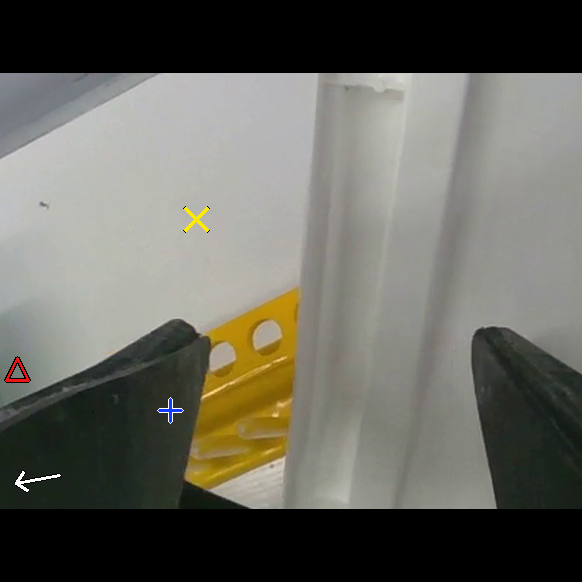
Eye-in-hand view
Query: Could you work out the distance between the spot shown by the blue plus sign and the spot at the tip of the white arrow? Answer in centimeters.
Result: 5.5 cm
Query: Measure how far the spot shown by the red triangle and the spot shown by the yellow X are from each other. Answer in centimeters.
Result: 20.3 cm
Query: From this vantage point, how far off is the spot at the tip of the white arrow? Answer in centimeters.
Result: 7.1 cm
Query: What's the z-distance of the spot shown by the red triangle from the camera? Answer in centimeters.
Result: 55.1 cm
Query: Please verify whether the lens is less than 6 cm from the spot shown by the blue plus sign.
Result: no
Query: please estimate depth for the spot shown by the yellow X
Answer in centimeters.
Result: 51.3 cm
